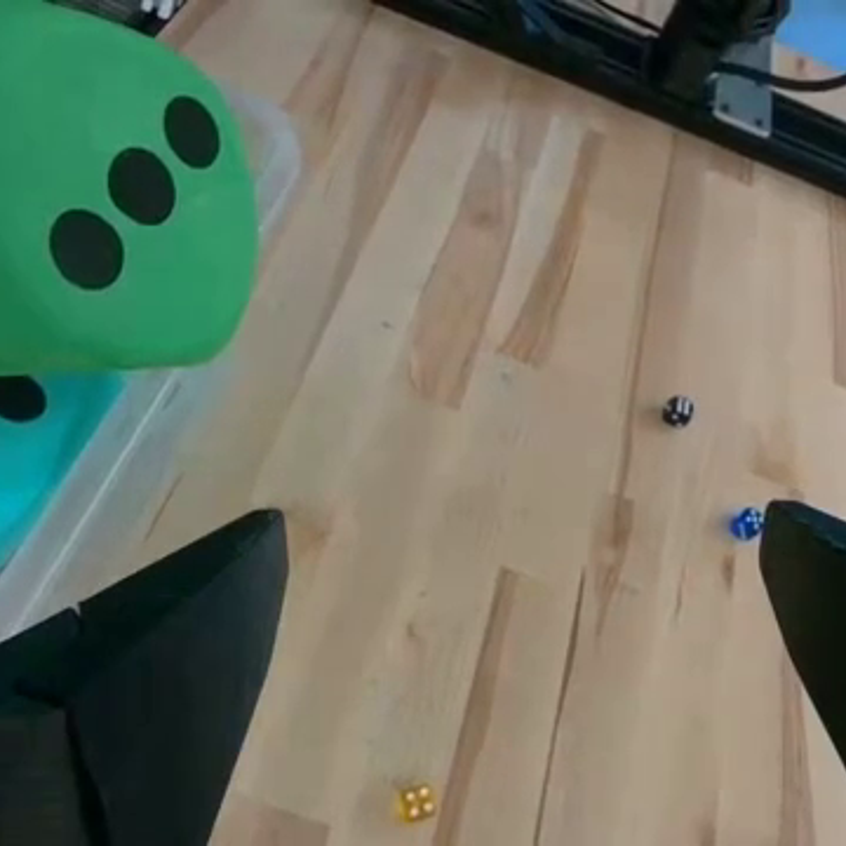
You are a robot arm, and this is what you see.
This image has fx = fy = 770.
A robot computes the horizontal offset from the small yellow die @ [414, 797] to the foam dice @ [22, 189] in image pixels, with x increasing rightward. Is that offset negative or positive?

negative

Once the picture is given a quarter turn to the right, is the small blue die @ [743, 525] positioned higher or lower than the small yellow die @ [414, 797]?

lower

For a narrow frame that holds only half the photo, right or left, which half should go in so the foam dice @ [22, 189] is included?

left

To put the small blue die @ [743, 525] dead centre, is aiming the camera a bit more to the left the correct fix?

no

